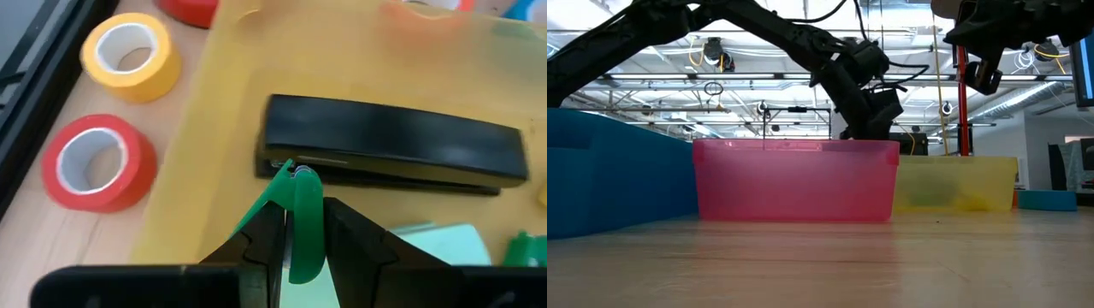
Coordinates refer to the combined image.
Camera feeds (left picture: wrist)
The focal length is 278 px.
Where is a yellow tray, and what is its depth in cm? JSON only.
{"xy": [231, 128], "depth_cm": 17.9}
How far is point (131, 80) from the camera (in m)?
0.180
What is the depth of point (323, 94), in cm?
19.7
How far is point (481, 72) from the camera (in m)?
0.194
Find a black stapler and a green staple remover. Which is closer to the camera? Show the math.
Black stapler: pixel (389, 150), depth ≈ 12.9 cm
Green staple remover: pixel (301, 224), depth ≈ 9.4 cm
Comparison: 9.4 < 12.9
Closer to the camera: green staple remover
